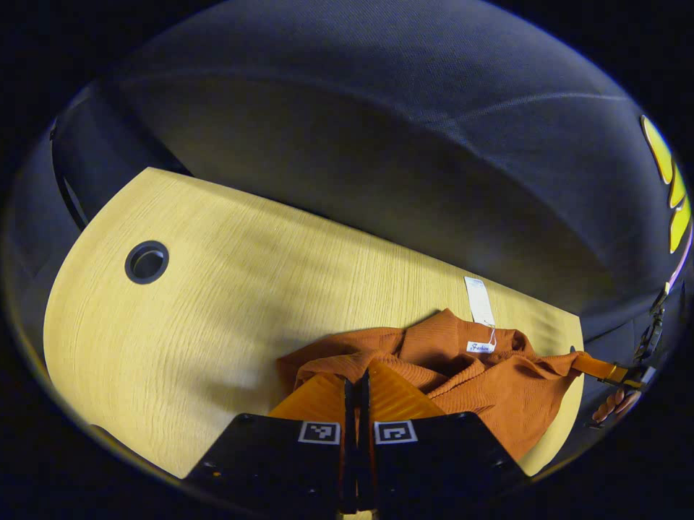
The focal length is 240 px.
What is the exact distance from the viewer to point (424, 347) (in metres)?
0.202

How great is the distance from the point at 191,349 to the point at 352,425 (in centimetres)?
17.3

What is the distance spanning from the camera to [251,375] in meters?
0.168

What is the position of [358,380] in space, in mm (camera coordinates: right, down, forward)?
(5, 76, 112)

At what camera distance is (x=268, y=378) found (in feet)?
0.563

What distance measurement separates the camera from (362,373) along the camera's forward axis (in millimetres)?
118

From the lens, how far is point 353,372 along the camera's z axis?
118 mm

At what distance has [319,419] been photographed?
2.93 inches

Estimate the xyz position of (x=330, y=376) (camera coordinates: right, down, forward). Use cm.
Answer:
(-1.0, 7.4, 11.4)

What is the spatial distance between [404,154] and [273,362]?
21.3cm

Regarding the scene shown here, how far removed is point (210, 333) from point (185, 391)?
74 mm

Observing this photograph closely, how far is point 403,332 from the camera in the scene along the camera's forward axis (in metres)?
0.213

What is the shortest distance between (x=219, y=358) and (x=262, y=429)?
0.143m

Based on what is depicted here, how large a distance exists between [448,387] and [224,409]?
202mm

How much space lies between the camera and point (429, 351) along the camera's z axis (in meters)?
0.200

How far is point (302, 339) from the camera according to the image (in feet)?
0.653

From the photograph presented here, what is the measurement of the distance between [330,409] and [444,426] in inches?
1.98

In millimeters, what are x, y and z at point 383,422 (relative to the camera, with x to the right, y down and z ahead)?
(12, 68, 64)
